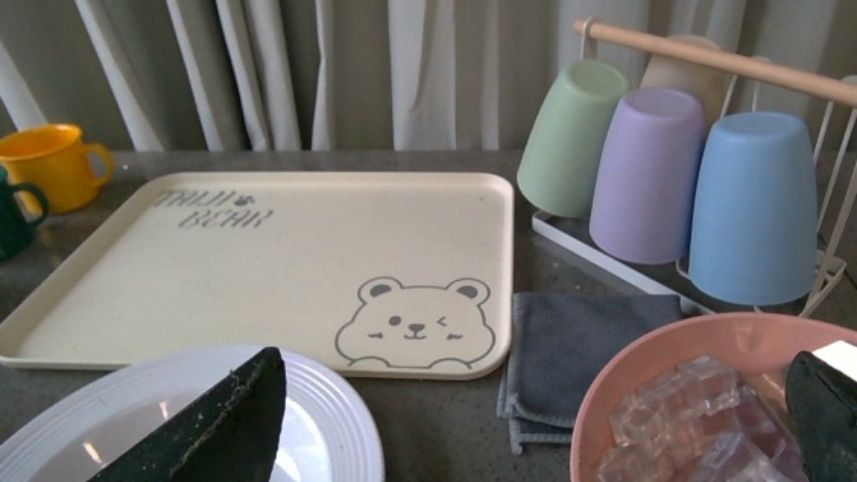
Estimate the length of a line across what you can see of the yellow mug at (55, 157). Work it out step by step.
Physical size ≈ 6.8 cm
Endpoints: (35, 184), (79, 128)
Apparent size = √((79 - 35)² + (184 - 128)²) = 71 px
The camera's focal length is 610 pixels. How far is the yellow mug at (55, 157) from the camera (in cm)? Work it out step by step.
Depth = focal length · physical size / apparent size = 610 · 6.8 / 71 = 58.4 cm
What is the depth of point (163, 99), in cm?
69.7
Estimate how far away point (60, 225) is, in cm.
58.3
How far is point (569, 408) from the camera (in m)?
0.370
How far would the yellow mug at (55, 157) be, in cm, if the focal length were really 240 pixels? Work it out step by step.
Depth = focal length · physical size / apparent size = 240 · 6.8 / 71 = 23.0 cm
